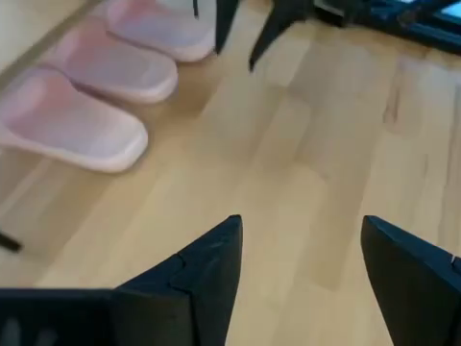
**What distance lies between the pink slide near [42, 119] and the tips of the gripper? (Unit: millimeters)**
412 mm away.

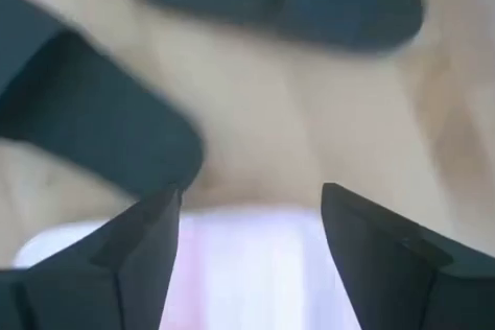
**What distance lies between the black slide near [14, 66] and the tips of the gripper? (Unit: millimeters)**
220 mm away.

